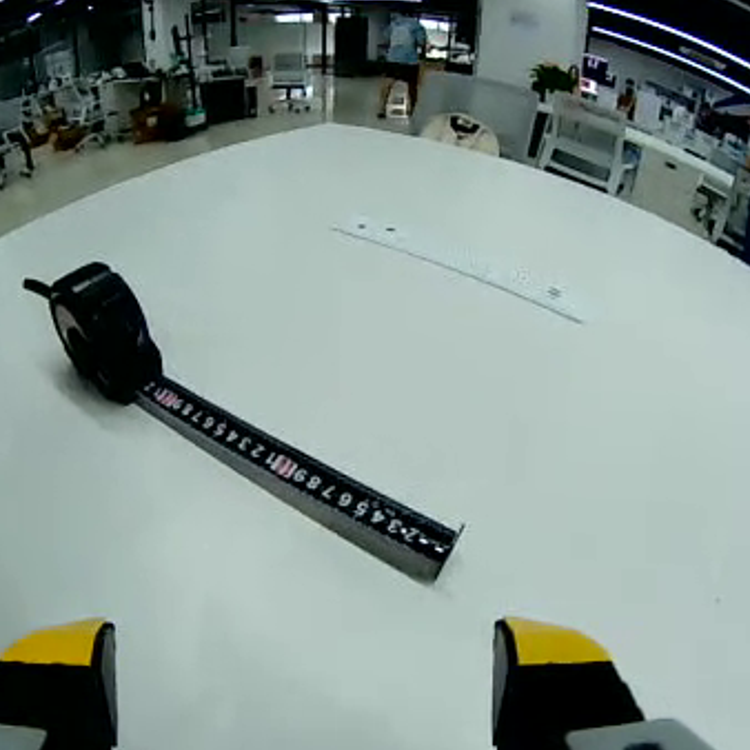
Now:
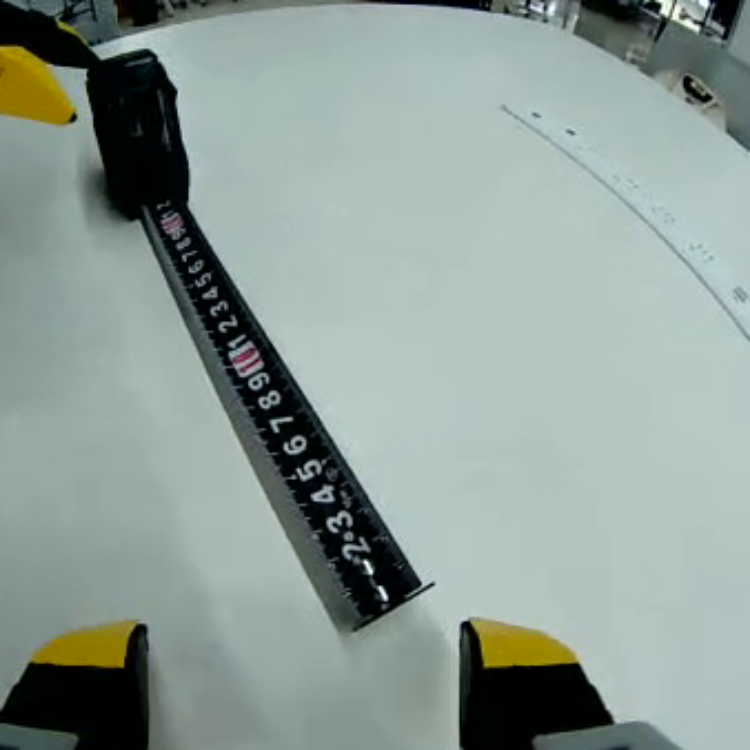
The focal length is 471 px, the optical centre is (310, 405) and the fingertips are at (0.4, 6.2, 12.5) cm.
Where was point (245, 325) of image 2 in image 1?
[270, 446]
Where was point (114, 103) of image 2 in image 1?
[95, 315]
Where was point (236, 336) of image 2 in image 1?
[268, 455]
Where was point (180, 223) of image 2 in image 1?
[174, 395]
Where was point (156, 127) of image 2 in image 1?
[132, 328]
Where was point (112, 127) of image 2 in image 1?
[97, 334]
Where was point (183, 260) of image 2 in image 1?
[195, 421]
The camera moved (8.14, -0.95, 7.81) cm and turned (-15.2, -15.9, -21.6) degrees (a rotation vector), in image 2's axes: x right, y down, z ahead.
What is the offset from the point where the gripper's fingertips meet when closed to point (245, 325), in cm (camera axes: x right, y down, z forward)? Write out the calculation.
In image 1: (270, 446)
Lens distortion: small
With the camera's turn undone = (270, 446) rotated by (15.2, 15.9, 21.6) degrees = (411, 329)
Disparity in x = 411 - 245 = 166 px
Pixels from centre = 411 - 310 = 101 px
Depth = (focal length * move right - pixels from centre * move ahead) / disparity = (471 * 8.14 - 101 * 7.81) / 166 = (3833.94 - 788.81) / 166 = 3045.13 / 166 = 18.3 cm
Right of the camera = (x - centre x) * depth / focal length = (245 - 310) * 18.3 / 471 = -2.5 cm
Down from the camera = (y - centre y) * depth / focal length = (325 - 405) * 18.3 / 471 = -3.1 cm
From the fingertips = (right, down, depth) - fingertips = (-2.5, -3.1, 18.3) - (0.4, 6.2, 12.5) = (-2.9, -9.3, 5.8) cm
If I closed now, would that point be between the fingertips? no
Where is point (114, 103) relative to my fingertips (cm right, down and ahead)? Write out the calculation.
In image 1: (95, 315)
Lens distortion: too large to triangulate
Estimated depth ≈ 18.4 cm
Right of the camera ≈ -9.8 cm
Down from the camera ≈ -15.1 cm
From the fingertips = (right, down, depth) - fingertips = (-9.8, -15.1, 18.4) - (0.4, 6.2, 12.5) = (-10.2, -21.3, 5.9) cm
If I closed now, would that point be between the fingertips? no
